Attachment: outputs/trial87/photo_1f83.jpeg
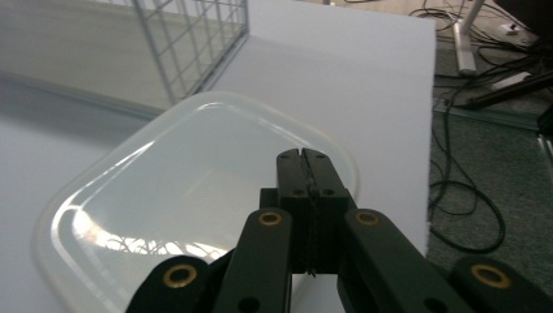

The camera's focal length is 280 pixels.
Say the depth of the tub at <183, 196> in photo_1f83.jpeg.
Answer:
20.0 centimetres
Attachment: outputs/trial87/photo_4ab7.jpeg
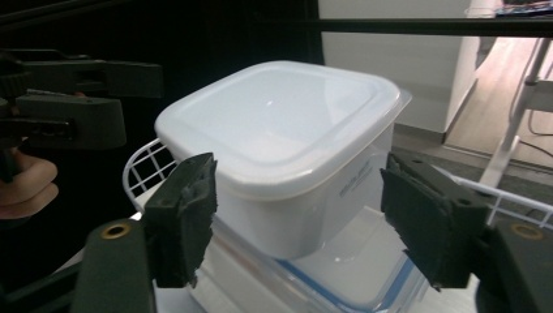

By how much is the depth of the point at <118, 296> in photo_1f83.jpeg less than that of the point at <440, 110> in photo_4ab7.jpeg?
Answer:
134.5 centimetres
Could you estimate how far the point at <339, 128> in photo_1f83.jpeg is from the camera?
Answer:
23.7 centimetres
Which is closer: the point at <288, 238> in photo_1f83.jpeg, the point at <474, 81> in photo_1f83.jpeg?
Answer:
the point at <288, 238> in photo_1f83.jpeg
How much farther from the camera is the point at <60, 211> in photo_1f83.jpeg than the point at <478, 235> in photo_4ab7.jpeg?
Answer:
12.4 centimetres
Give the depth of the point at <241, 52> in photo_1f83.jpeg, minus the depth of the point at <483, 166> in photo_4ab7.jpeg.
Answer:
-109.7 centimetres
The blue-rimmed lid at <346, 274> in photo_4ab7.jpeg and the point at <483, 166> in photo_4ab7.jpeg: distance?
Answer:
161.2 centimetres
